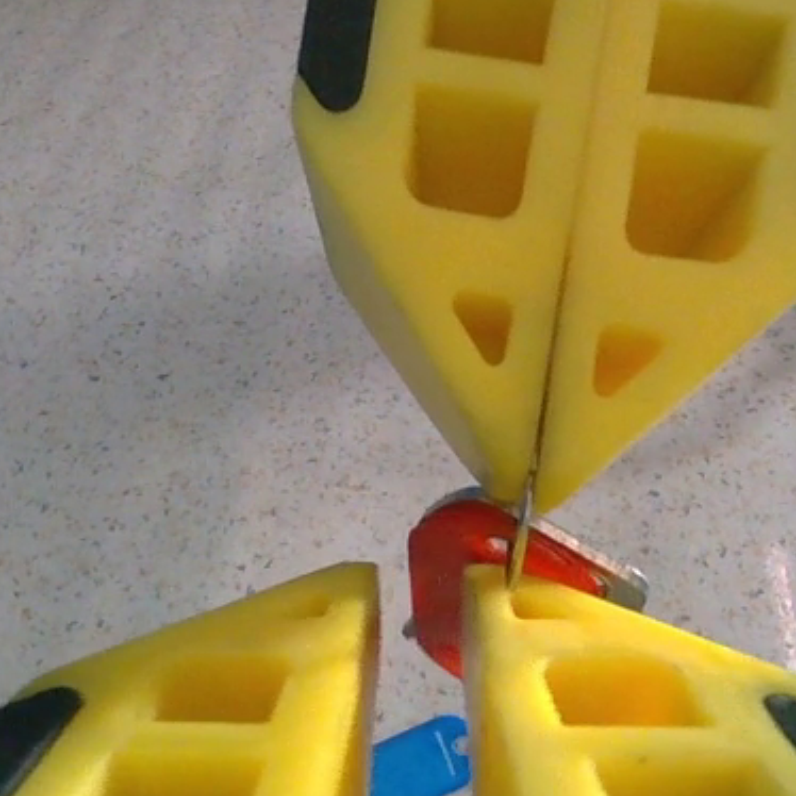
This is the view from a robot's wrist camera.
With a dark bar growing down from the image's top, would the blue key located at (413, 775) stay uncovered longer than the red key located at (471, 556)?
Yes
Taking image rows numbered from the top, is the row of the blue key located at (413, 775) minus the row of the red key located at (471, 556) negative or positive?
Positive
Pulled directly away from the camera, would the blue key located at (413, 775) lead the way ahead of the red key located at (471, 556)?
Yes
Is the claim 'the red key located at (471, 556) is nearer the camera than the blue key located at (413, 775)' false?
No
